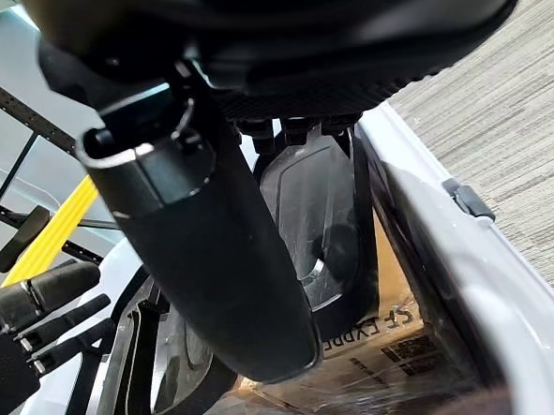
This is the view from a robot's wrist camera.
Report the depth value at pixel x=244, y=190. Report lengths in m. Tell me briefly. About 0.068m.
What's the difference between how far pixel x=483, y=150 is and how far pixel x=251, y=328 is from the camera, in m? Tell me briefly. It's 0.628m farther away.
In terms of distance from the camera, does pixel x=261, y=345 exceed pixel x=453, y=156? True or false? false
